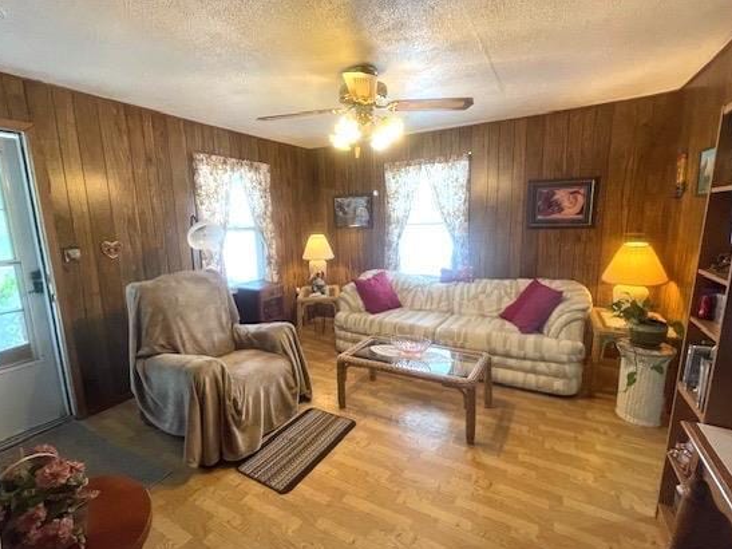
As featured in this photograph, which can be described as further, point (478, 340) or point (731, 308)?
point (478, 340)

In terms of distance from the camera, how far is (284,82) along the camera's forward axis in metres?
2.41

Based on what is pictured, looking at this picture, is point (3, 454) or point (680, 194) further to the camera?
point (680, 194)

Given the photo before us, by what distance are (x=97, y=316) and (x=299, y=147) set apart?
114 inches

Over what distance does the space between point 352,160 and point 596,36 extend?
9.24ft

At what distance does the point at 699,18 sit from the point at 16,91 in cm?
377

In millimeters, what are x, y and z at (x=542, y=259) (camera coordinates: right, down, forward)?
(1710, -149, 3553)

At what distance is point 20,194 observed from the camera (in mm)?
2323

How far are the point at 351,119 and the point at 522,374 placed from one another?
7.51 feet

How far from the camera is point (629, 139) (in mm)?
3113

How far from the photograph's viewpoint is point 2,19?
1.56 m

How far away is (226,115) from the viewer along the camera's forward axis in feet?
10.3

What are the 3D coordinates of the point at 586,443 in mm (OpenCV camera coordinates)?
(1351, 1040, 2248)

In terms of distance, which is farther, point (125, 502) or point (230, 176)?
point (230, 176)

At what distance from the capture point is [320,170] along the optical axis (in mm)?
4610

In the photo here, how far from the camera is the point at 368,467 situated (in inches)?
81.5

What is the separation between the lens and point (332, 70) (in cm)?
223

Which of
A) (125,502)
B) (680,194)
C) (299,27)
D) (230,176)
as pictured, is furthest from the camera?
(230,176)

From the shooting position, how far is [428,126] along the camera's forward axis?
3730 mm

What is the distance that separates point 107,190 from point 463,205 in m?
3.19

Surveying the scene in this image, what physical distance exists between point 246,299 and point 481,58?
9.18 ft

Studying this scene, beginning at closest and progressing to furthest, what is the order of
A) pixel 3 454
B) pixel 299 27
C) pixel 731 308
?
pixel 731 308
pixel 299 27
pixel 3 454

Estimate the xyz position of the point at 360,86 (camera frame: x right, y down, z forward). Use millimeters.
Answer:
(-35, -1084, 2080)
